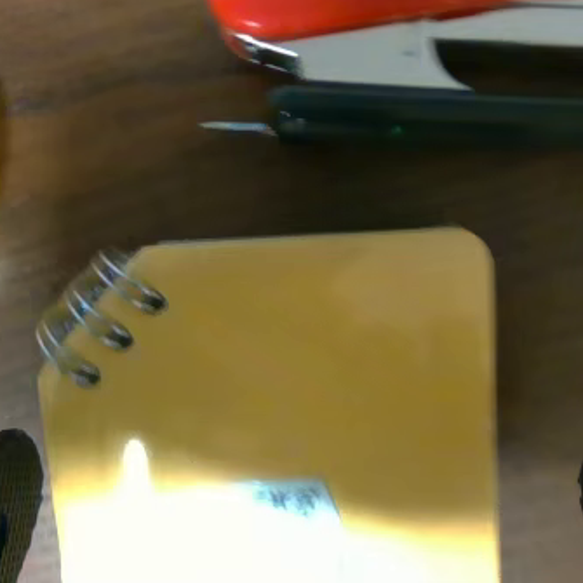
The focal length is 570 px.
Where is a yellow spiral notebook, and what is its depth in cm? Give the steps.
Location: (267, 380)
Edges: (44, 413), (493, 404)
Size in the image = sqrt((493 - 44)^2 + (413 - 404)^2) = 449 px
Real size: about 7.8 cm
Depth = focal length * real size / size in the image = 570 * 7.8 / 449 = 9.9 cm
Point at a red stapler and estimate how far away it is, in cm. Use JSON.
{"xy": [340, 20], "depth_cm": 8.5}
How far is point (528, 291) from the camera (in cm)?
10.9
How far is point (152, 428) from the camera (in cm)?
9.7
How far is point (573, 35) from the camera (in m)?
0.09
